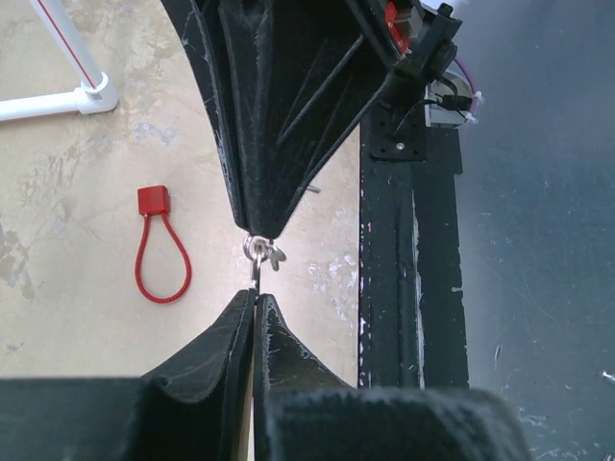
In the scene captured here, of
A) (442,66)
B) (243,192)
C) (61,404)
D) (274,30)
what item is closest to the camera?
(61,404)

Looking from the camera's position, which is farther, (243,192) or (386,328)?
(386,328)

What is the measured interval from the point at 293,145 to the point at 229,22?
0.151 feet

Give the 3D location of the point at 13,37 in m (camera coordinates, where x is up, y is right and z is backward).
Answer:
(0.280, -0.427, -0.567)

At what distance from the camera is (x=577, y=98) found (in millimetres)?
568

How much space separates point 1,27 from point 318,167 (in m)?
0.674

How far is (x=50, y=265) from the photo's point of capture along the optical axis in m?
0.451

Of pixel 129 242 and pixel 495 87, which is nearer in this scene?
pixel 129 242

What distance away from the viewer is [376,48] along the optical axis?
15.0 centimetres

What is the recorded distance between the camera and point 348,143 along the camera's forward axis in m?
0.533

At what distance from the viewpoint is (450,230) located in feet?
1.603

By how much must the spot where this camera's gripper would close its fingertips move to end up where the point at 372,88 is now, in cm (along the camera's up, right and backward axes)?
(7.9, 4.3, -1.2)

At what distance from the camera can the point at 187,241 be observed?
1.547 feet

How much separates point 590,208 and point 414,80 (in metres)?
0.262

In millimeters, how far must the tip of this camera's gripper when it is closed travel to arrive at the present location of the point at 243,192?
40

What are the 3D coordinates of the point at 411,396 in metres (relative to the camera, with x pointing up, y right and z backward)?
(-0.014, 0.008, -0.034)

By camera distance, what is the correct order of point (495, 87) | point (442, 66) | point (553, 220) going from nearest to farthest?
point (442, 66), point (553, 220), point (495, 87)

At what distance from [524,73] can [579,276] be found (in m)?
0.283

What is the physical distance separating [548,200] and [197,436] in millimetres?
554

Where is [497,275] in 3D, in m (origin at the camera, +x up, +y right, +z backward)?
(-0.050, 0.210, -0.472)

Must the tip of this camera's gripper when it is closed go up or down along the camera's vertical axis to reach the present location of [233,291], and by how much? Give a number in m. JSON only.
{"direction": "down", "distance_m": 0.042}

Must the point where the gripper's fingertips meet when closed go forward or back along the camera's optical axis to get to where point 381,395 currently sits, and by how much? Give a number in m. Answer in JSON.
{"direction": "back", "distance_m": 0.113}

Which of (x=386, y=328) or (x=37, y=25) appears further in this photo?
(x=37, y=25)

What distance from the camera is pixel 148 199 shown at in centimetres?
46.7

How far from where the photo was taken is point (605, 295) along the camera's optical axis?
1.545 ft

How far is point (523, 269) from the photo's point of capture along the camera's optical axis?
47.7 cm

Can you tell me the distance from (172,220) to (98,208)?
0.303 feet
